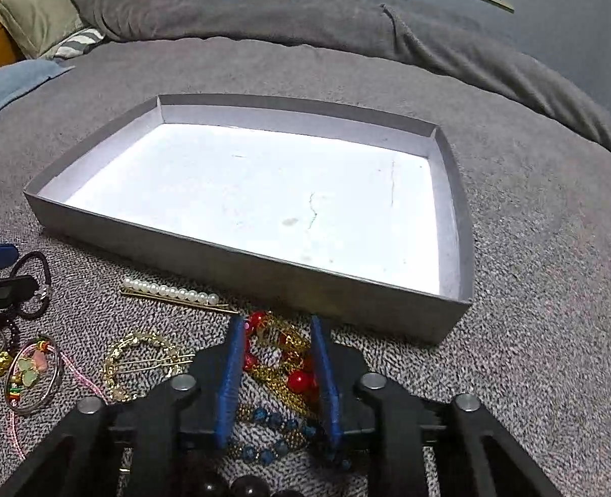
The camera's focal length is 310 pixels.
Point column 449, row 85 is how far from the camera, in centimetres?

Roughly 47.6 centimetres.

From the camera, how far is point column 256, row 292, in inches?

Roughly 5.8 inches.

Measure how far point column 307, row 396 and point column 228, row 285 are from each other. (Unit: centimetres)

Roughly 6.6 centimetres.

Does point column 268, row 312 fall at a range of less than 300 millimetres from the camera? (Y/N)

Y.

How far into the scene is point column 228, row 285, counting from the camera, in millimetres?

Roughly 149 millimetres.

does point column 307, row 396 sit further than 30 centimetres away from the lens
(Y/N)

N.

